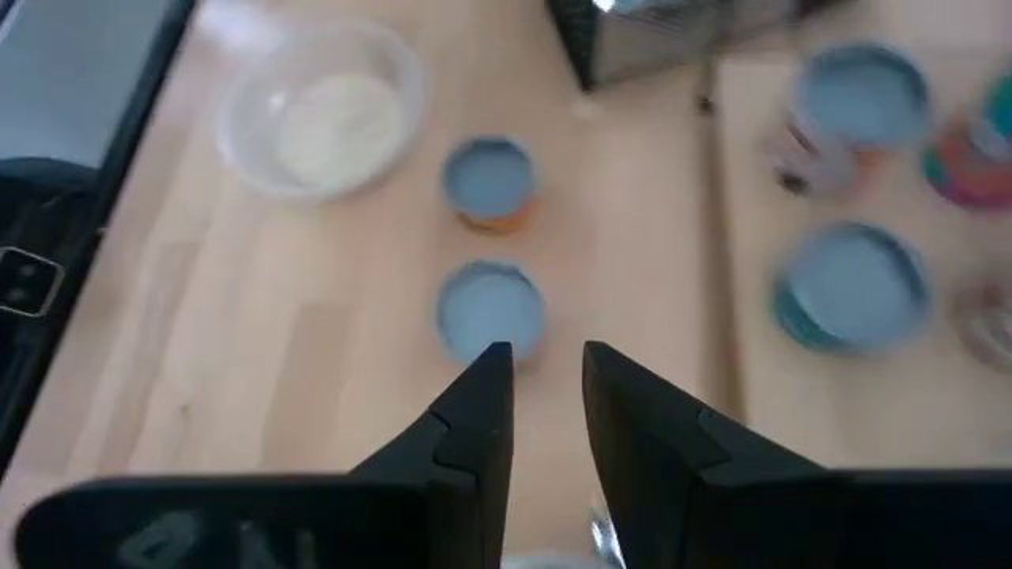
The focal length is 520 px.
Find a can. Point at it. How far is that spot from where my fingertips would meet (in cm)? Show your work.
Where the fingertips would meet: pixel (552, 371), depth ≈ 10.9 cm
Can: pixel (490, 180), depth ≈ 35.8 cm
Ahead = object depth − fingertip depth = 35.8 − 10.9 = 24.9 cm
Right of the fingertips ≈ -1.8 cm
Down from the fingertips ≈ -9.1 cm
Total distance = √(ahead² + right² + down²) = √(24.9² + (-1.8)² + (-9.1)²) = 26.6 cm
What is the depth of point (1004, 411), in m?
0.250
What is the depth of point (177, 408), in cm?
35.6
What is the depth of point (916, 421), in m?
0.254
